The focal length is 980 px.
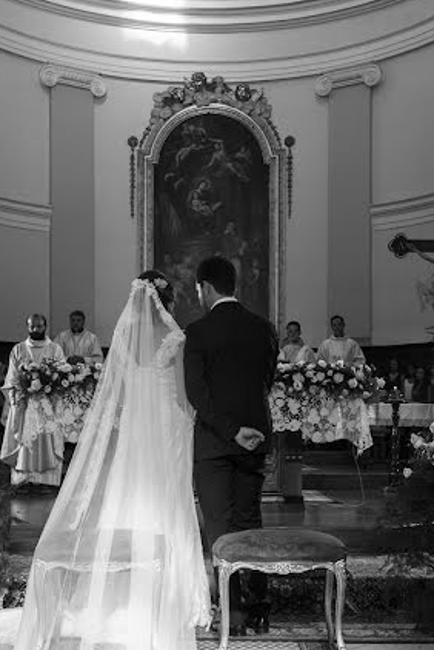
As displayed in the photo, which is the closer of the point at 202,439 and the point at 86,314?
the point at 202,439

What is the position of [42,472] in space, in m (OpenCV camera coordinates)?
(-1.63, 1.37, 9.17)

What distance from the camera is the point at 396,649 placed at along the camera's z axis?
4.84 metres

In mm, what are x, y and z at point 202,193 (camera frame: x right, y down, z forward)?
(-223, -2001, 15016)

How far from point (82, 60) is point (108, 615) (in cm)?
1238

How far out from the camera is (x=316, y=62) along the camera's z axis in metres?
15.4

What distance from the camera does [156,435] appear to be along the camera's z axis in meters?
4.37

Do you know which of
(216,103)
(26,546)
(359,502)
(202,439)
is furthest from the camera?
(216,103)

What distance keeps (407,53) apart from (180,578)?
11.8 m

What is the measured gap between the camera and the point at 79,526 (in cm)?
419

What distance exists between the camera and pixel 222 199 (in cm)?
1505

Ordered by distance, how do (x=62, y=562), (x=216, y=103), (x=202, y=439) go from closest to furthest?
(x=62, y=562)
(x=202, y=439)
(x=216, y=103)

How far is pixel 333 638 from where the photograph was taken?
4.84m

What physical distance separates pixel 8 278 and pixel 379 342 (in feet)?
18.2

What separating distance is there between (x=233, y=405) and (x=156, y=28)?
12.0 meters

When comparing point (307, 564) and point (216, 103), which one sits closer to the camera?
point (307, 564)

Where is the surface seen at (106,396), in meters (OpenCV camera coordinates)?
(-0.50, 0.32, 4.44)

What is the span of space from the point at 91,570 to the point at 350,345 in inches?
370

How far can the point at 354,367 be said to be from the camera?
8209mm

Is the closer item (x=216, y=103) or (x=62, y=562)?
(x=62, y=562)

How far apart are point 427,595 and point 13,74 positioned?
1143 centimetres

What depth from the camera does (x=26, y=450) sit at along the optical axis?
9.06 m

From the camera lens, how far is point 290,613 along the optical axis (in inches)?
218
